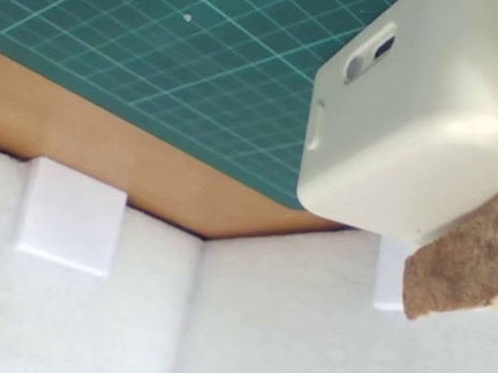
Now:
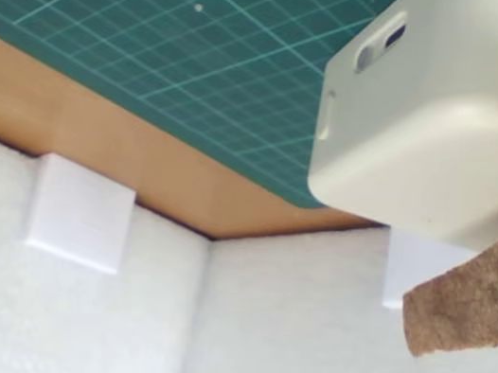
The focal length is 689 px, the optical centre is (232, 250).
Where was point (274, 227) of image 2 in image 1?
[264, 229]
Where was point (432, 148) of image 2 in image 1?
[421, 160]
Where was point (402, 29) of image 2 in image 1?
[391, 41]
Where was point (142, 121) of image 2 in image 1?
[132, 127]
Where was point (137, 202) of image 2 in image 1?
[129, 204]
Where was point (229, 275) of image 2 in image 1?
[222, 276]
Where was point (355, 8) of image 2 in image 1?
[345, 19]
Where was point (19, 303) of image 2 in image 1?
[10, 309]
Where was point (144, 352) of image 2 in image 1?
[136, 356]
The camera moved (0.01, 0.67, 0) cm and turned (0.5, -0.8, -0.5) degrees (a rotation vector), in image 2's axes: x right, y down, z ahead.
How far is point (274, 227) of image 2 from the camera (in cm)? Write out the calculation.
Same point in image 1: (264, 229)
Lens distortion: small
Corrected for the turn = (264, 229) rotated by (-0.5, 0.8, 0.5) degrees = (274, 235)
Shift in y = 235 - 227 = 8 px, too small to triangulate
Depth ≈ 53.6 cm
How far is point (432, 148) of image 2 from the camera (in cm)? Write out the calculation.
Same point in image 1: (421, 160)
Lens distortion: small
Corrected for the turn = (421, 160) rotated by (-0.5, 0.8, 0.5) degrees = (432, 167)
Shift in y = 167 - 148 = 19 px
Pixels from centre = 167 - 250 = -83 px
Depth = (focal length × move down - pixels from centre × move ahead) / shift = (689 × 0.67 - (-83) × 0) / 19 = (461.63 - 0) / 19 = 461.63 / 19 = 24.3 cm
